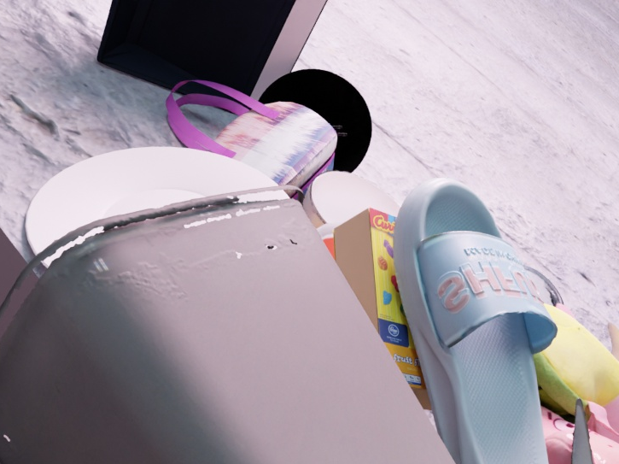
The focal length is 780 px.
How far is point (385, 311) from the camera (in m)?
0.542
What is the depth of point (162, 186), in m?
0.626
